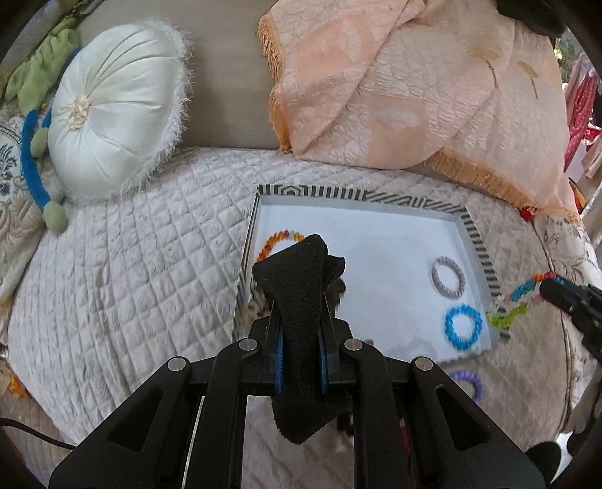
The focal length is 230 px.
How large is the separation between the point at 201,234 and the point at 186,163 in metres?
0.193

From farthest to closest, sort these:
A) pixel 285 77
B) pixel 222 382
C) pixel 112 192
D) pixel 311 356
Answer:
pixel 112 192
pixel 285 77
pixel 311 356
pixel 222 382

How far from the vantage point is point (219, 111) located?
39.4 centimetres

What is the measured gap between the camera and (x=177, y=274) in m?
0.263

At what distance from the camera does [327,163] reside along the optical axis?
40.4 cm

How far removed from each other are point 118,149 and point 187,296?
26.9cm

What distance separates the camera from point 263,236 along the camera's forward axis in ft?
0.958

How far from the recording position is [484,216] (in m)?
0.349

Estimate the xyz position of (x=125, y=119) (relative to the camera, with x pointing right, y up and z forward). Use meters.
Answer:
(-0.271, 0.200, 0.250)

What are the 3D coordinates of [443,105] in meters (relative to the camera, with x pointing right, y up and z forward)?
(0.240, 0.232, 0.275)

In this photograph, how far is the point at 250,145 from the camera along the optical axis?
1.460ft

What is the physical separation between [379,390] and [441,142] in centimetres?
41.0

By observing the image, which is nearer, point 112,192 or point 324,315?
point 324,315

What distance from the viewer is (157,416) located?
0.138 ft

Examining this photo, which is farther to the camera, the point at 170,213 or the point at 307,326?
the point at 170,213

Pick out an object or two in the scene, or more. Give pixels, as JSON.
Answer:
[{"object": "blue ring", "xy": [463, 327]}, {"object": "black fuzzy hair band", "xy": [297, 278]}]

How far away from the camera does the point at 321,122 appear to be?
0.348 m

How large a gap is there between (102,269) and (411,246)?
44.9 cm
